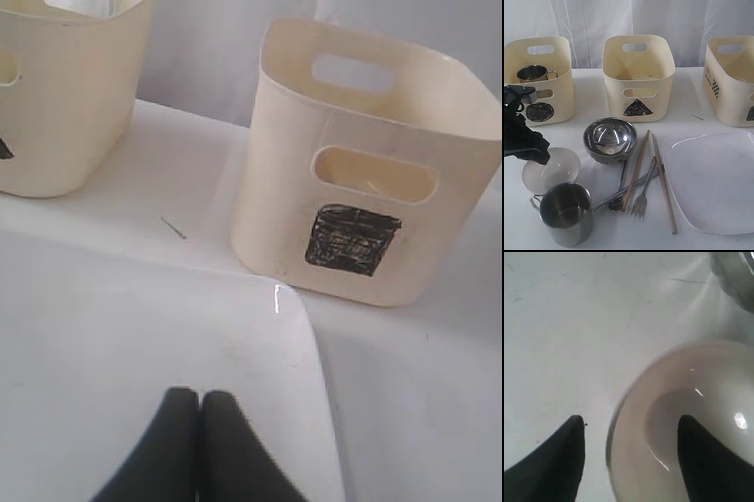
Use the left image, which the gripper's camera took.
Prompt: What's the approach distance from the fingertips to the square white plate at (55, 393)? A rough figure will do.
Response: About 0.14 m, forward only.

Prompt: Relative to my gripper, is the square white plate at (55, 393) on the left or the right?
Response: My answer: left.

